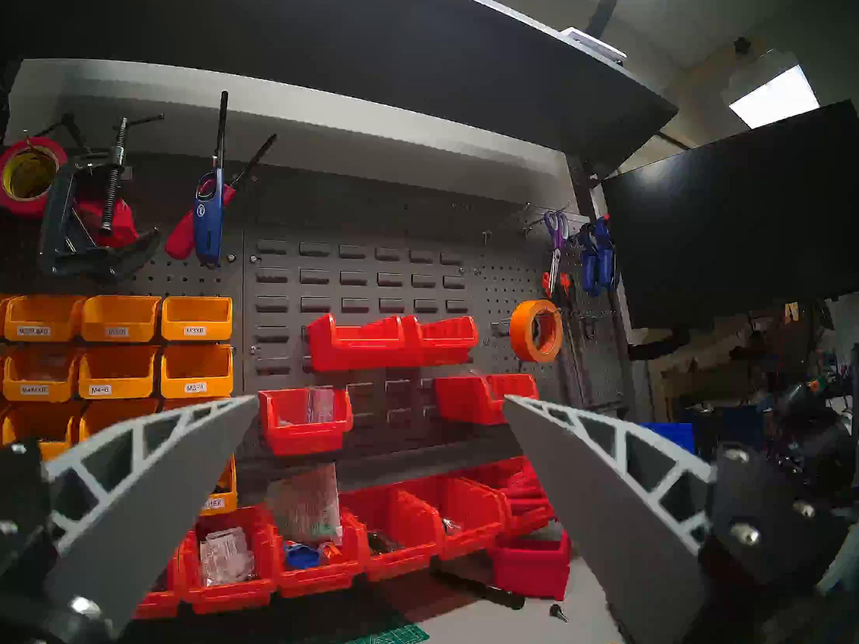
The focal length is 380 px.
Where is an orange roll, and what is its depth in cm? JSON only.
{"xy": [524, 339], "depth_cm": 67.4}
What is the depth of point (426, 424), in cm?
68.6
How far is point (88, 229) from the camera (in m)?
0.438
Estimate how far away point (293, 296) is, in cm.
64.3
